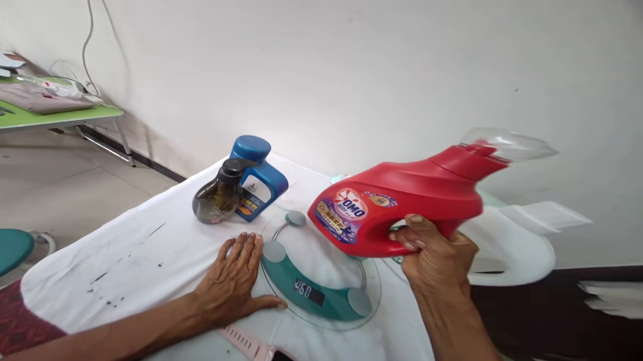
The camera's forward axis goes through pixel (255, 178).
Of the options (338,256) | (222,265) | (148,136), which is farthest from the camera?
(148,136)

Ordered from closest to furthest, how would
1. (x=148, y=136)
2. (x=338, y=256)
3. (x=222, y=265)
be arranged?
(x=222, y=265) → (x=338, y=256) → (x=148, y=136)

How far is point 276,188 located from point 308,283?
0.245m

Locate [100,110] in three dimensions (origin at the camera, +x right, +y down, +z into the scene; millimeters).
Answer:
(-798, -463, 828)

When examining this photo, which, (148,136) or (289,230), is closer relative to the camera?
(289,230)

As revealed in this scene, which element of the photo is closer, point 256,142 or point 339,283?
point 256,142

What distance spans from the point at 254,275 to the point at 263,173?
0.729 ft

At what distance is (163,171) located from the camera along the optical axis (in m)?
1.212

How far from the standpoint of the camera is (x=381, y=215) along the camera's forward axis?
9.39 inches

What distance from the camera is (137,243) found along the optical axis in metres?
0.277

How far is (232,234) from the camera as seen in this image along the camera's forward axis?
341 millimetres

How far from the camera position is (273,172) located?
27.9 cm

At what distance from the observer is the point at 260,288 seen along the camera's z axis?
0.930 ft

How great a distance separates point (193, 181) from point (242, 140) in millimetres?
236

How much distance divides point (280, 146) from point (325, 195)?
42.2 centimetres

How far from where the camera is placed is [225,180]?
231 mm

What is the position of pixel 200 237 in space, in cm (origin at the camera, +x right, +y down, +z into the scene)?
(-11.0, 15.4, 32.2)

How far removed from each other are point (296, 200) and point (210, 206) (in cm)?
29.2

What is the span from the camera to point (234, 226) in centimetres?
35.5

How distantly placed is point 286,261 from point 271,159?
43.2 centimetres

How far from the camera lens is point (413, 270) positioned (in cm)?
22.1

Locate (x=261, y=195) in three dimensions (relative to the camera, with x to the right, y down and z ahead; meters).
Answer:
(0.010, 0.040, 0.285)
